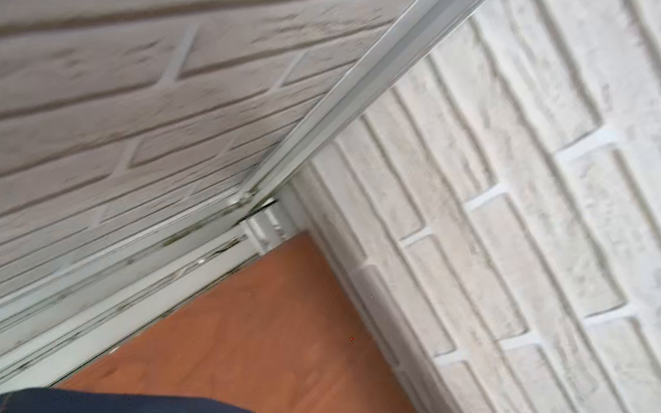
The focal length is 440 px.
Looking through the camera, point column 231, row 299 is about 0.49 metres away.
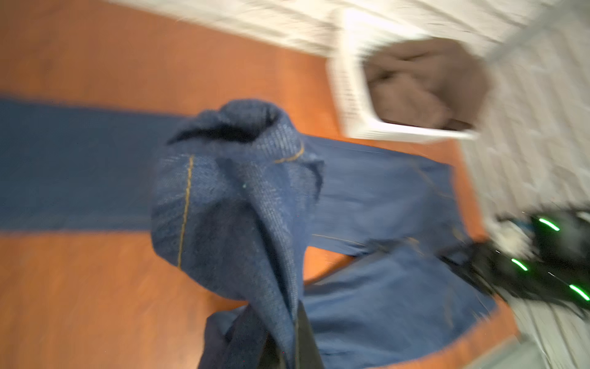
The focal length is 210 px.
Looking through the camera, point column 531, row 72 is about 0.57 metres away.
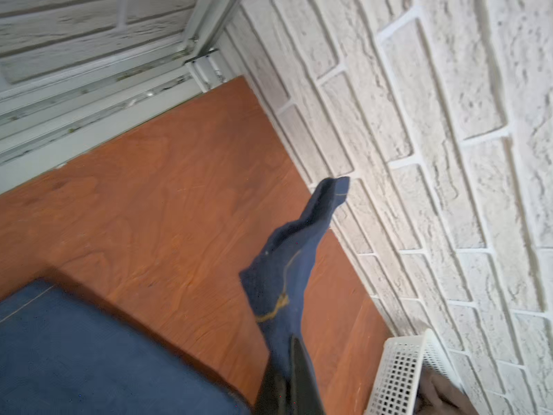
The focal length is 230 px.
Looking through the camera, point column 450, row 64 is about 0.25 metres away.
